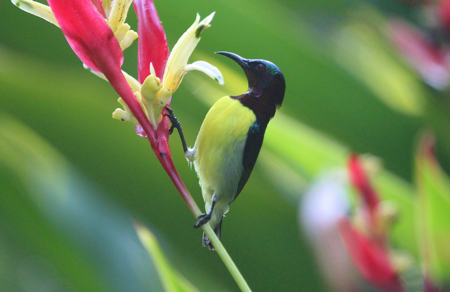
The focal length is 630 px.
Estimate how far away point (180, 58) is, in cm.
22.8
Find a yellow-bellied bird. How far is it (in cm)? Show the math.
Pixel: (232, 138)
Edges: (203, 243), (263, 60)
Size in the image = √((263 − 203)² + (243 − 60)²) = 193 px
Physical size ≈ 8.3 cm
Depth = focal length × physical size / size in the image = 630 × 8.3 / 193 = 27.1 cm
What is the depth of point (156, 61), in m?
0.235
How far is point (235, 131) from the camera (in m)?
0.273
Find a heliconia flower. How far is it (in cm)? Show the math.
Pixel: (173, 71)
Edges: (132, 121), (213, 12)
Size in the image = √((213 − 132)² + (121 − 12)²) = 136 px
Physical size ≈ 4.9 cm
Depth = focal length × physical size / size in the image = 630 × 4.9 / 136 = 22.7 cm
